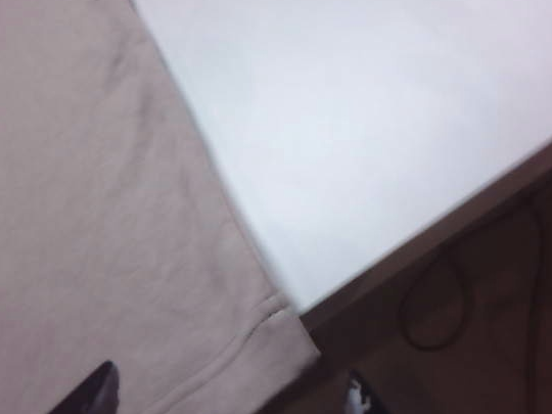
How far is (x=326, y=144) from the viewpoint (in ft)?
0.552

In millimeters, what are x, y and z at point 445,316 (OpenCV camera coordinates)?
(315, 204, 876)

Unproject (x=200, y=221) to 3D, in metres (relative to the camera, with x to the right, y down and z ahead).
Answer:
(-0.031, 0.006, 0.189)

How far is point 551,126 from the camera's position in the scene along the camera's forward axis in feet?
0.438

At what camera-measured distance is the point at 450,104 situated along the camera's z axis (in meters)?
0.149

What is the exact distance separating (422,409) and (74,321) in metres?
0.805

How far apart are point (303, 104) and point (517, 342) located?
0.800 meters

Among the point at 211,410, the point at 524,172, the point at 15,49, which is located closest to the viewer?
the point at 524,172

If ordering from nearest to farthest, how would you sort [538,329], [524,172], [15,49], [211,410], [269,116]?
[524,172]
[211,410]
[269,116]
[15,49]
[538,329]

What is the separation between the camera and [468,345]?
848mm

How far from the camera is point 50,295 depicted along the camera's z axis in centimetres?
22.6

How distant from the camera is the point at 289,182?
173 mm

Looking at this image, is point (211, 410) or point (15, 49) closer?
point (211, 410)

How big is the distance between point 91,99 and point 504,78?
195 millimetres

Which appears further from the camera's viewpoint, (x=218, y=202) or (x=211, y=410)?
(x=218, y=202)

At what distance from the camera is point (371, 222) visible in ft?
0.505

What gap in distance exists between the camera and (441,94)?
15.1cm

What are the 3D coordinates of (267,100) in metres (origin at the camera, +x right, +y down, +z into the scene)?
(-0.003, -0.043, 0.186)

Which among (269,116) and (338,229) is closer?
(338,229)

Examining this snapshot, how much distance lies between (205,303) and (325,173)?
2.66 inches

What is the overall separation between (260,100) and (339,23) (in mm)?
42

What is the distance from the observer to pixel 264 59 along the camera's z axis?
191 mm

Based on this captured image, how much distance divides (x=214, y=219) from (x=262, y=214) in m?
0.022
